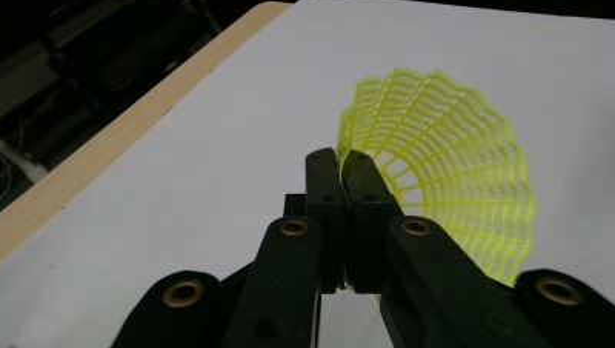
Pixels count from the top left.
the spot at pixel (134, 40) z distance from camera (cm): 101.2
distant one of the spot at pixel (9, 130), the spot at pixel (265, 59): spot at pixel (9, 130)
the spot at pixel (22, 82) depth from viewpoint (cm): 128.2
